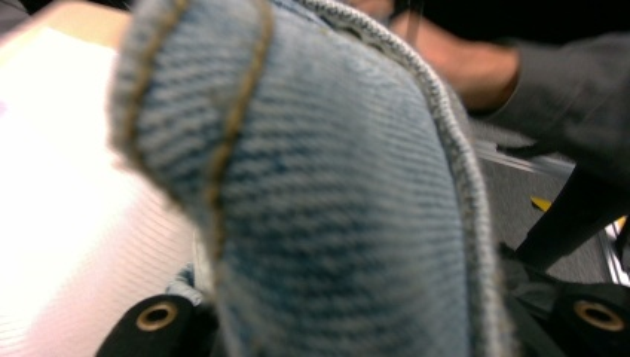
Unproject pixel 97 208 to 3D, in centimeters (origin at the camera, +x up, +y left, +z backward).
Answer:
(-3.0, 21.7, -31.9)

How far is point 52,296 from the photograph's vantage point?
0.27m

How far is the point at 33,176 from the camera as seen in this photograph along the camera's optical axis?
13.02 inches

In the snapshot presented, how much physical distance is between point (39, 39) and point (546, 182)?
1.58 meters

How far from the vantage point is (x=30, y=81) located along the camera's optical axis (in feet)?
1.32

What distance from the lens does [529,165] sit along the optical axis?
1.32m

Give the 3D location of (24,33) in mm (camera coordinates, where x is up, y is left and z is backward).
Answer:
(205, 409, -452)

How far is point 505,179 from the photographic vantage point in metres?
1.29

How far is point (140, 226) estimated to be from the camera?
313 mm

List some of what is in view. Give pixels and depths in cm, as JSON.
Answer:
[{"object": "denim garment", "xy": [320, 194], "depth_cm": 5.3}]

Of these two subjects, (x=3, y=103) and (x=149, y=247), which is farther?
(x=3, y=103)

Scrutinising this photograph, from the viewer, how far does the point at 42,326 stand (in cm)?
25.8

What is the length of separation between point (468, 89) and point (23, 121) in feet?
1.56

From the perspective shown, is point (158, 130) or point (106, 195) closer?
point (158, 130)

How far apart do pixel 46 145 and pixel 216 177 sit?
0.41m

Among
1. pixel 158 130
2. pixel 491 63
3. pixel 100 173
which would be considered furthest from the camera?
pixel 100 173

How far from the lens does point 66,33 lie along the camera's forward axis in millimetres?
461

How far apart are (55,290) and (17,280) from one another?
0.113 feet
